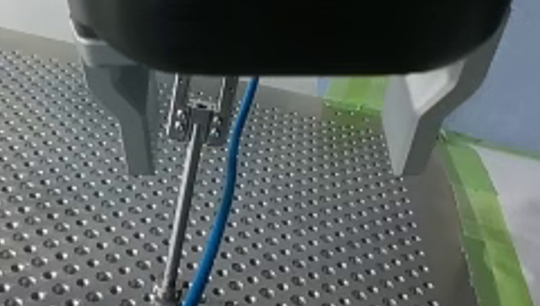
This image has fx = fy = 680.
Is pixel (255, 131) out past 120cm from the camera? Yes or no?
no
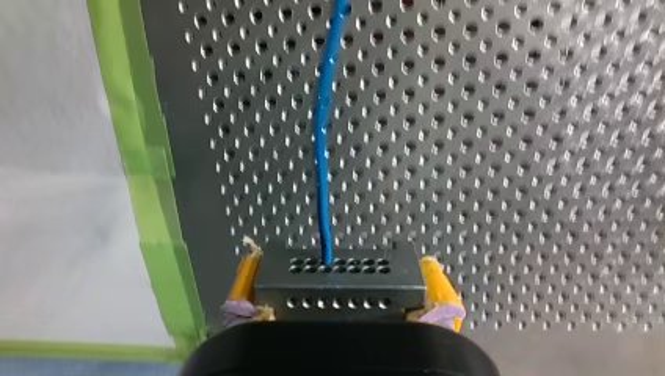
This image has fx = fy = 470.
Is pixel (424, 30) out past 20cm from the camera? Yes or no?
yes
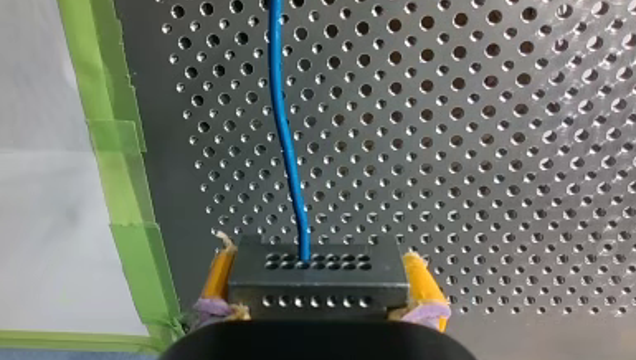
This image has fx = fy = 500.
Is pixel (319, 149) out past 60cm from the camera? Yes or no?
no
